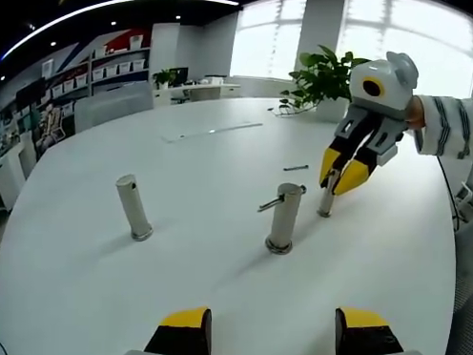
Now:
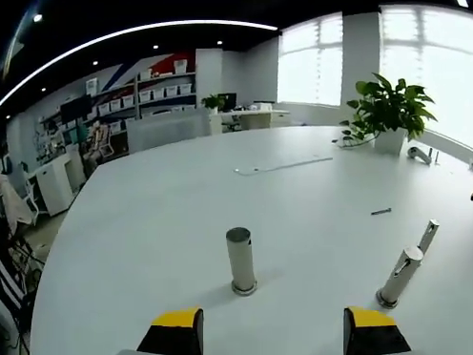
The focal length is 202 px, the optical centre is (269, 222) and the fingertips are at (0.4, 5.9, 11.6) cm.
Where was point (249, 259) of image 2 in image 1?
[138, 204]
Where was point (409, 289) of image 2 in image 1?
[310, 238]
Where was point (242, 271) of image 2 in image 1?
[134, 216]
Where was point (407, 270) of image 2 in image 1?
[285, 209]
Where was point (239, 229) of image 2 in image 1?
[127, 176]
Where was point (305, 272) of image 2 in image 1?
[199, 220]
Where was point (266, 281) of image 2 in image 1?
[162, 227]
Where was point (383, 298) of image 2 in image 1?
[273, 244]
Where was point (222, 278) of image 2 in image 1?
[126, 228]
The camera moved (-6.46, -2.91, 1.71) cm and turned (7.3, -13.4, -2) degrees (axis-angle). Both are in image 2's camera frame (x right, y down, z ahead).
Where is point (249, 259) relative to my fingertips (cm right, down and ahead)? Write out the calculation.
Match in image 1: (138, 204)
Lens distortion: too large to triangulate
Depth ~ 16.3 cm
Right of the camera = (x - centre x) * depth / focal length = (249 - 269) * 16.3 / 202 = -1.6 cm
Down from the camera = (y - centre y) * depth / focal length = (259 - 222) * 16.3 / 202 = 3.0 cm
Offset = (right, down, depth) - fingertips = (-1.6, 3.0, 16.3) - (0.4, 5.9, 11.6) = (-2.0, -2.9, 4.7) cm
Between the fingers? no
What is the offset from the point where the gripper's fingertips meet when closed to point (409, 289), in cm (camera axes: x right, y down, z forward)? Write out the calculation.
Match in image 1: (310, 238)
Lens distortion: too large to triangulate
Depth ~ 17.6 cm
Right of the camera ~ 15.6 cm
Down from the camera ~ 7.5 cm
Offset = (right, down, depth) - fingertips = (15.6, 7.5, 17.6) - (0.4, 5.9, 11.6) = (15.2, 1.6, 6.0) cm
Between the fingers? no
